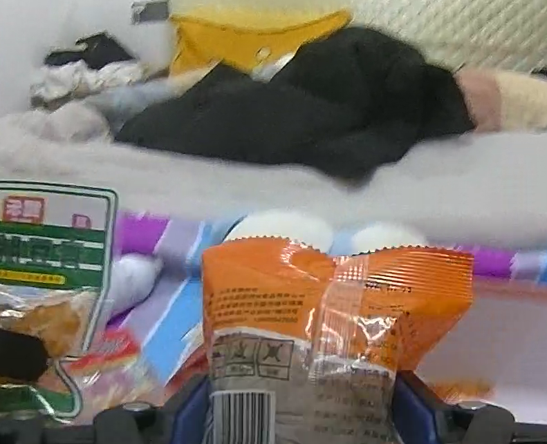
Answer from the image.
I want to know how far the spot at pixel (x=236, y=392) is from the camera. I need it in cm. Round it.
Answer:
About 12 cm
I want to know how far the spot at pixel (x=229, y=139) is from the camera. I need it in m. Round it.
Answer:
About 0.86 m
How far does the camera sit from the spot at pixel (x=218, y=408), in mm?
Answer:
About 119 mm
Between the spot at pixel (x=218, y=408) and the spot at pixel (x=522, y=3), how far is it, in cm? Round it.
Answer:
About 199 cm
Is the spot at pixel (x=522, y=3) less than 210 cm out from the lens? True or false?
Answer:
True
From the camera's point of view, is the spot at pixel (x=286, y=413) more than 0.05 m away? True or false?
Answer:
True
